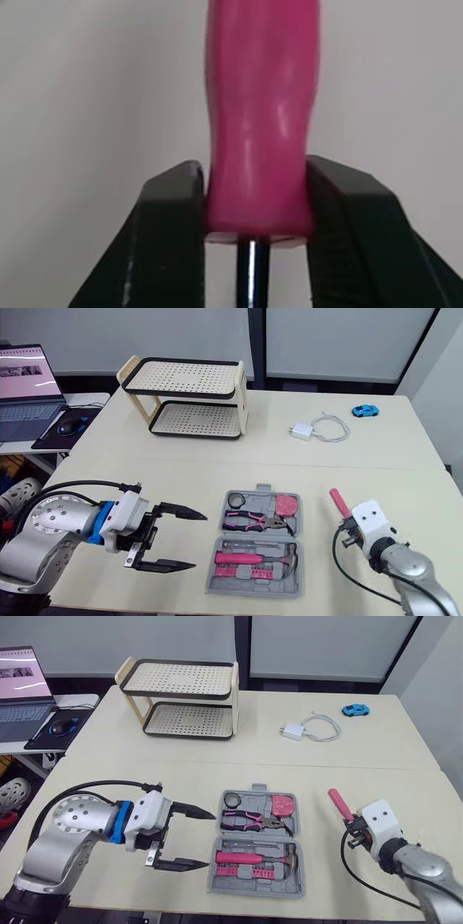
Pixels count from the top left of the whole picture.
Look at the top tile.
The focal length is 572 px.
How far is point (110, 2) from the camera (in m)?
0.188
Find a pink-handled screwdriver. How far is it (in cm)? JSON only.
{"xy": [263, 11], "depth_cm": 9.9}
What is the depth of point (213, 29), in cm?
10.2
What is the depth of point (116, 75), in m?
0.180
